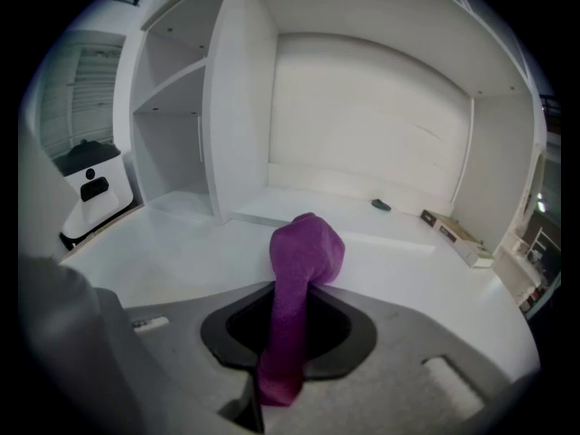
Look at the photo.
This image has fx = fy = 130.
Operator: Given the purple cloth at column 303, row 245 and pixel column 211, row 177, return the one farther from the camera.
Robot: pixel column 211, row 177
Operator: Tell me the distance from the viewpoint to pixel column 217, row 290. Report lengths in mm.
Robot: approx. 108mm
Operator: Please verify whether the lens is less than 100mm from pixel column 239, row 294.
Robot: yep
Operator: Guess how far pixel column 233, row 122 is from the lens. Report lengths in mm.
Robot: approx. 165mm
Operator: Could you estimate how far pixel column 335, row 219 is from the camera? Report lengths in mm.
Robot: approx. 227mm
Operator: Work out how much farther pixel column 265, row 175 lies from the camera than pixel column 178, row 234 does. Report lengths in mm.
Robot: approx. 184mm
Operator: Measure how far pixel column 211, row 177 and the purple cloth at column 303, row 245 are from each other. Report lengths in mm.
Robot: approx. 156mm
